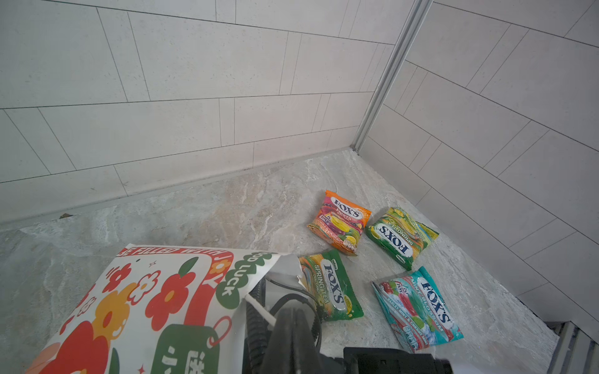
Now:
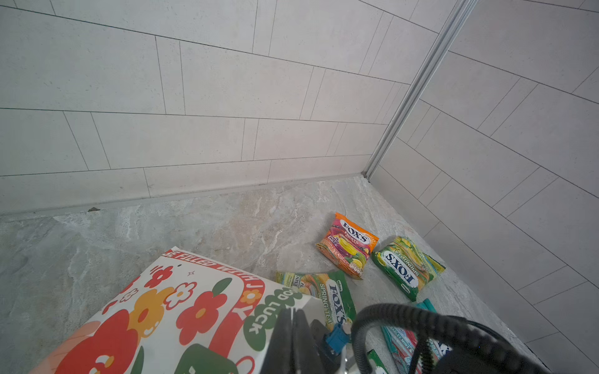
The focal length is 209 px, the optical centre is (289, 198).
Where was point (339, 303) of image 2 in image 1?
[335, 282]
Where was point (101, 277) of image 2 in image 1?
[81, 287]
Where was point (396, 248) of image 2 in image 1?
[389, 220]
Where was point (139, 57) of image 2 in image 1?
[82, 35]
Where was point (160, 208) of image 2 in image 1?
[139, 206]
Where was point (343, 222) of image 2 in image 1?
[334, 200]
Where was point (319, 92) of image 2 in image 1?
[298, 61]
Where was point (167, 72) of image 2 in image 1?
[119, 52]
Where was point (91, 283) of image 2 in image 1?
[71, 294]
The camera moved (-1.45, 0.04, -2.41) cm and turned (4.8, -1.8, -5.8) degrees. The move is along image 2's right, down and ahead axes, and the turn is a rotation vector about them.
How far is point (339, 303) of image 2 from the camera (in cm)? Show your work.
In image 1: (335, 282)
Lens distortion: small, but non-square pixels can throw off triangulation
Depth ≈ 45.5 cm
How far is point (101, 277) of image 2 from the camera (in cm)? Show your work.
In image 1: (81, 287)
Lens distortion: small, but non-square pixels can throw off triangulation
Depth ≈ 37.7 cm
